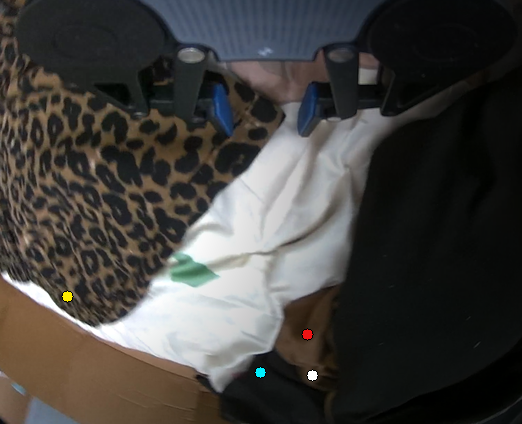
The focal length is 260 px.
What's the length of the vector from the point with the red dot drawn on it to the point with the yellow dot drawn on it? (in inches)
11.9
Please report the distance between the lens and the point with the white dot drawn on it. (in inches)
9.3
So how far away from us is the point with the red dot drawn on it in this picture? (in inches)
8.1
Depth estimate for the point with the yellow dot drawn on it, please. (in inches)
10.0
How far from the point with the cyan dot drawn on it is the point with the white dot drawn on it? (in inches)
2.6
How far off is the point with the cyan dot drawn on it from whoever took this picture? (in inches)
10.5
